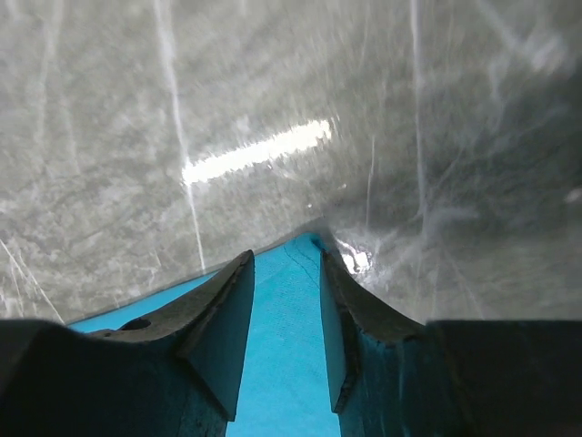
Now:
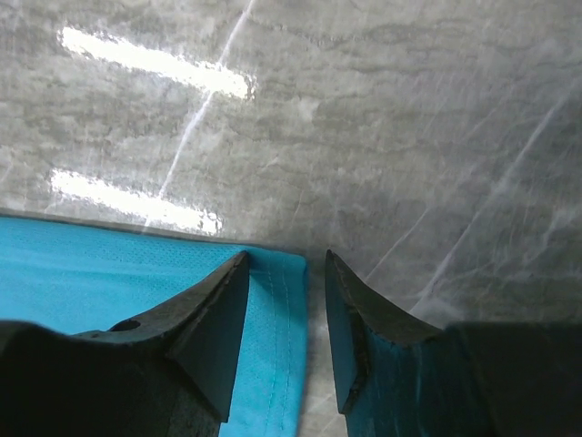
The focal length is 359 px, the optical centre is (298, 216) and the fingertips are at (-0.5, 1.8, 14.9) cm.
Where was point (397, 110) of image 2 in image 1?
[299, 83]
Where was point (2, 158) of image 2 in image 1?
[114, 266]
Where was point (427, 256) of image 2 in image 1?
[402, 177]
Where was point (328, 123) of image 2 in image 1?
[262, 124]
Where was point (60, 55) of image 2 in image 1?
[108, 186]
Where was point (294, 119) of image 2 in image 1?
[240, 137]
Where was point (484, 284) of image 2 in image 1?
[471, 172]
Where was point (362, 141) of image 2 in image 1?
[291, 121]
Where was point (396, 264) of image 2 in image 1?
[381, 198]
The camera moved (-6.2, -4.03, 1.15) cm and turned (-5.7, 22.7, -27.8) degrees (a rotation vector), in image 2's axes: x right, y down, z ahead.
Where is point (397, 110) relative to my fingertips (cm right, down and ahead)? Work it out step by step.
Match in image 1: (299, 83)
Lens distortion: small
With the camera's turn undone = (299, 83) rotated by (5.7, -22.7, 27.8) degrees = (232, 17)
Parallax in x = 232 - 397 = -165 px
Pixels from centre = 232 - 298 = -66 px
Depth = (focal length * move right - pixels from centre * move ahead) / parallax = (359 * (-6.2) - (-66) * 1.15) / (-165) = (-2225.8 - (-75.9)) / (-165) = -2149.9 / (-165) = 13.0 cm
Right of the camera = (x - centre x) * depth / focal length = (397 - 298) * 13.0 / 359 = 3.6 cm
Down from the camera = (y - centre y) * depth / focal length = (110 - 216) * 13.0 / 359 = -3.8 cm
From the fingertips = (right, down, depth) - fingertips = (3.6, -3.8, 13.0) - (-0.5, 1.8, 14.9) = (4.1, -5.6, -1.9) cm
Is that point where the fingertips would close? no
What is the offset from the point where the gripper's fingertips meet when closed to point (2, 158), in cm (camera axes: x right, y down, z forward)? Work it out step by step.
Match in image 1: (114, 266)
Lens distortion: small
With the camera's turn undone = (114, 266) rotated by (5.7, -22.7, 27.8) degrees = (-116, 73)
Parallax in x = -116 - 2 = -118 px
Pixels from centre = -116 - 298 = -414 px
Depth = (focal length * move right - pixels from centre * move ahead) / parallax = (359 * (-6.2) - (-414) * 1.15) / (-118) = (-2225.8 - (-476.1)) / (-118) = -1749.7 / (-118) = 14.8 cm
Right of the camera ≈ -12.4 cm
Down from the camera ≈ -2.4 cm
From the fingertips = (right, down, depth) - fingertips = (-12.4, -2.4, 14.8) - (-0.5, 1.8, 14.9) = (-11.9, -4.2, -0.1) cm
Is that point where the fingertips would close? no
